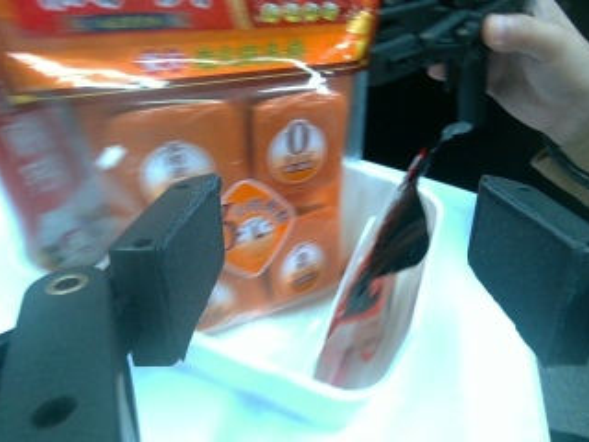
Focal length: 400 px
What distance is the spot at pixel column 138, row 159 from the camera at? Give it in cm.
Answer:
19.1
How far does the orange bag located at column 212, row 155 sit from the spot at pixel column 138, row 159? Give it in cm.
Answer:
3.5
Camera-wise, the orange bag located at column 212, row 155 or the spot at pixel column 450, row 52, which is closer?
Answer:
orange bag located at column 212, row 155
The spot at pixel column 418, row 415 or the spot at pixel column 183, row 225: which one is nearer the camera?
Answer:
spot at pixel column 183, row 225
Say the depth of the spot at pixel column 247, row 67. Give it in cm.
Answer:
20.0
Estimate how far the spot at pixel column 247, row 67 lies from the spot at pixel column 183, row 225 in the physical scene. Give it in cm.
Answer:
14.0
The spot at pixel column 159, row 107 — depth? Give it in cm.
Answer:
18.8
